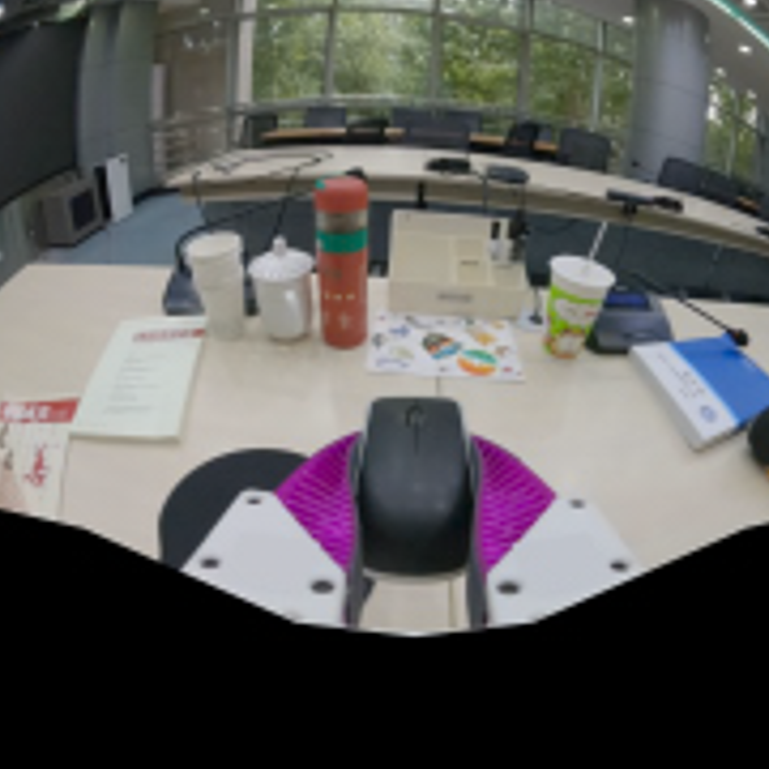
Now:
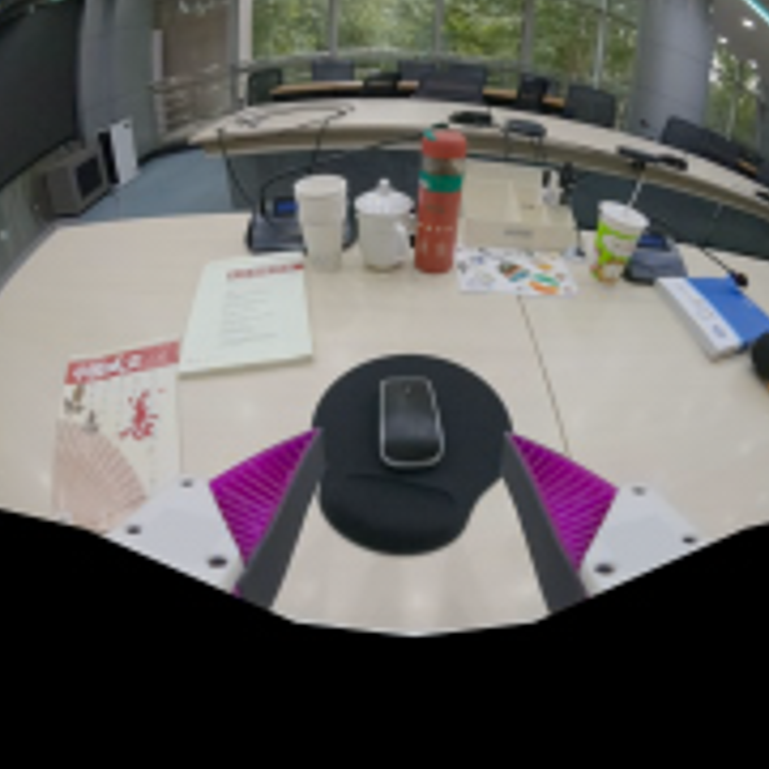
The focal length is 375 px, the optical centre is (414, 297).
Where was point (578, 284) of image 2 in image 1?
[524, 360]
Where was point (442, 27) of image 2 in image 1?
[444, 74]
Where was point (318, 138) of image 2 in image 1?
[288, 186]
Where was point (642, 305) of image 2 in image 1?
[610, 385]
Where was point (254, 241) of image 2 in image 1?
[169, 300]
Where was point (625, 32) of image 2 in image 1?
[625, 74]
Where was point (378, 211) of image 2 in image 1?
[267, 275]
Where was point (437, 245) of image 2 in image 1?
[340, 316]
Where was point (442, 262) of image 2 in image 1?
[349, 335]
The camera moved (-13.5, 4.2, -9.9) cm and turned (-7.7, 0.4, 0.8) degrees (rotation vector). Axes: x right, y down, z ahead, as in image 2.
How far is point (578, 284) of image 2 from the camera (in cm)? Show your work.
Match in image 1: (524, 360)
Lens distortion: too large to triangulate
Depth ≈ 61.6 cm
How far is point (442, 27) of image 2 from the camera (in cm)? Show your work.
Match in image 1: (444, 74)
Lens distortion: too large to triangulate
Depth ≈ 410.9 cm
